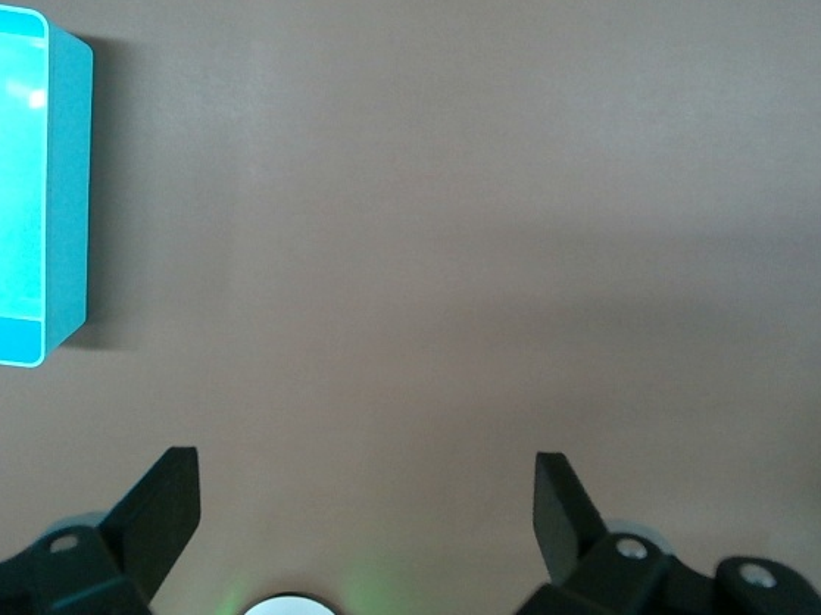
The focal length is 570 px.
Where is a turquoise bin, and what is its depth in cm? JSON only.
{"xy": [9, 74], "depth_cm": 57.8}
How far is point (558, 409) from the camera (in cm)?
68.6
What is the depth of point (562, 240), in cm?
64.6
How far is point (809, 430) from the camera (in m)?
0.711
